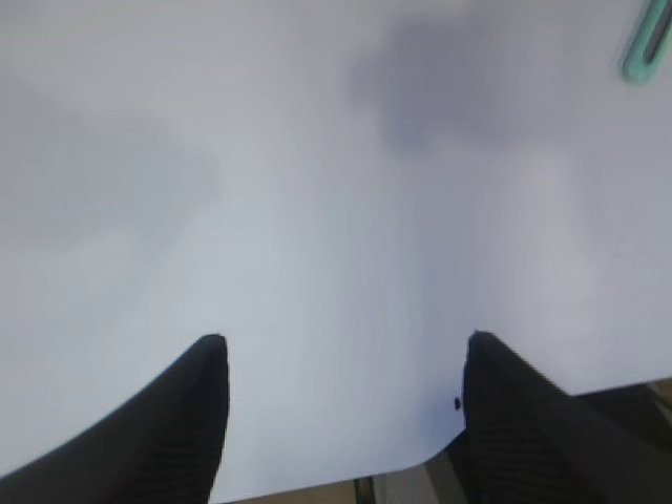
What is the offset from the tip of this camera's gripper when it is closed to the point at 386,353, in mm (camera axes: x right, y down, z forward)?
(26, 35, 170)

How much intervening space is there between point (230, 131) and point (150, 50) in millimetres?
56

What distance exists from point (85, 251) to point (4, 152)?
0.064 m

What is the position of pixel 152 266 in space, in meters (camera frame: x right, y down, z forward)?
(-0.099, 0.017, 0.280)

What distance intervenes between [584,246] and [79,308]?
10.92 inches

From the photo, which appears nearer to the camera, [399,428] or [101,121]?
[101,121]

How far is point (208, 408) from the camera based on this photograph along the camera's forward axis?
0.103 metres

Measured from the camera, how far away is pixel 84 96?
26.7cm

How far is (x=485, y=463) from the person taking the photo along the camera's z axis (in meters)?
0.106

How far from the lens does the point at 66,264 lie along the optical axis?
0.279m

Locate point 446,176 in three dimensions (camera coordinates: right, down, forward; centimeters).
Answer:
(6.0, -3.1, 27.8)

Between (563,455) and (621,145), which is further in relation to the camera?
(621,145)

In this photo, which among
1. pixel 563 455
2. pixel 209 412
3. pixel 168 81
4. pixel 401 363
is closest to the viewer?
pixel 563 455

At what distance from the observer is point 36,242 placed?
27.7cm

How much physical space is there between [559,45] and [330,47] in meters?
0.119

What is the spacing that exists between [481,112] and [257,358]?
0.180 m

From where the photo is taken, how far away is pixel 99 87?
26.6 centimetres

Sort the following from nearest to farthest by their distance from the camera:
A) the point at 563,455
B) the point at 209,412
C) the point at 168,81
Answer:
1. the point at 563,455
2. the point at 209,412
3. the point at 168,81

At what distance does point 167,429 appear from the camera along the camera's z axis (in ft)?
0.273

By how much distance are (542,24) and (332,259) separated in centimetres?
16.4

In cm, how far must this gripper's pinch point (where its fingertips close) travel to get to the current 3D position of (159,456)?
5.1

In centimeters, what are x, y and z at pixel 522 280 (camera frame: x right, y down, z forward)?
(10.3, 2.6, 28.8)

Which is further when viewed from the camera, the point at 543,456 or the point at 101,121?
the point at 101,121

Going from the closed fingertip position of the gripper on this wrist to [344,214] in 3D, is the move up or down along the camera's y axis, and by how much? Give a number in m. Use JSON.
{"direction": "up", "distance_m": 0.043}

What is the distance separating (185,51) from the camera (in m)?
0.265

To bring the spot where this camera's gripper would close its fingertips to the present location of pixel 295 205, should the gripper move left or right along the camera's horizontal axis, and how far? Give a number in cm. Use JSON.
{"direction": "left", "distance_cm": 2.4}

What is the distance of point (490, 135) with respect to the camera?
27.6 centimetres
